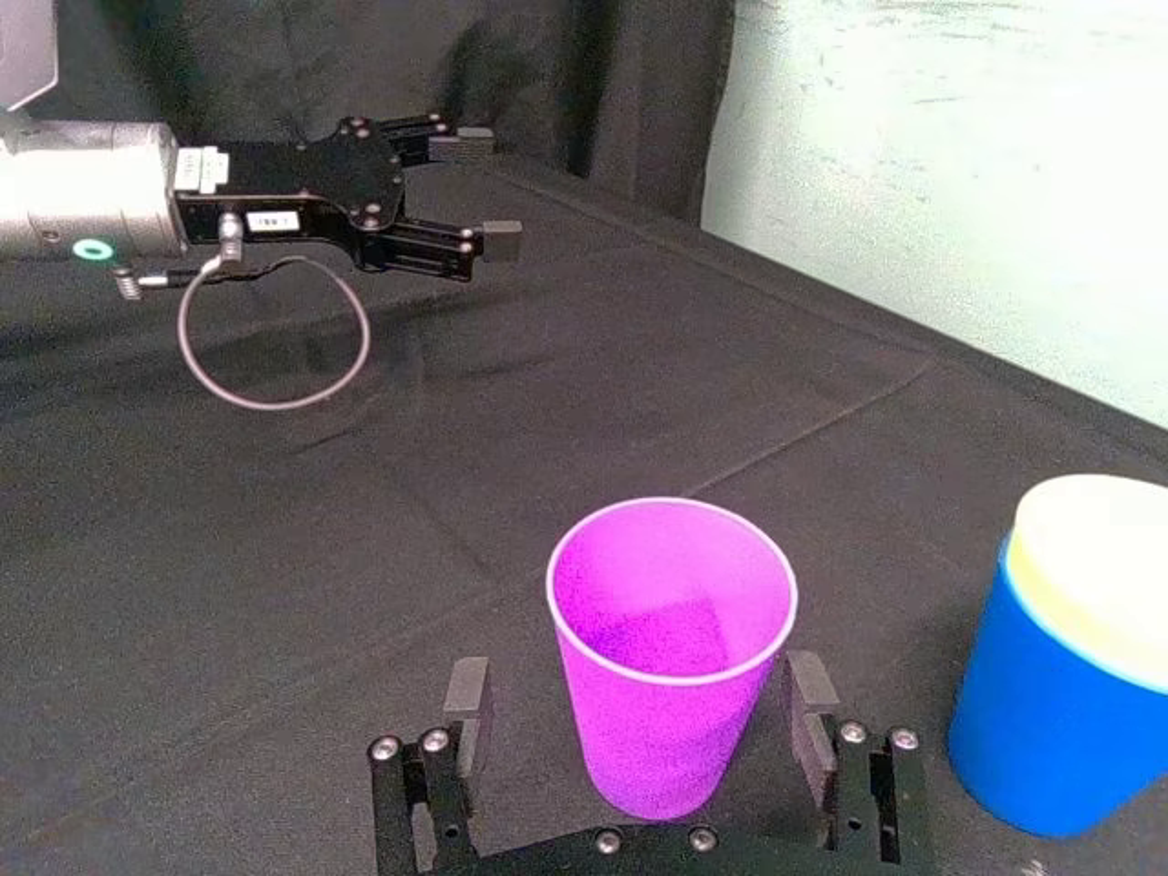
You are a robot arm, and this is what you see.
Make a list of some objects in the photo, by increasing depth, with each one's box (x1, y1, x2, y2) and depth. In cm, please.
blue cup: [949, 538, 1168, 838], 18.4 cm
purple cup: [546, 498, 798, 819], 23.1 cm

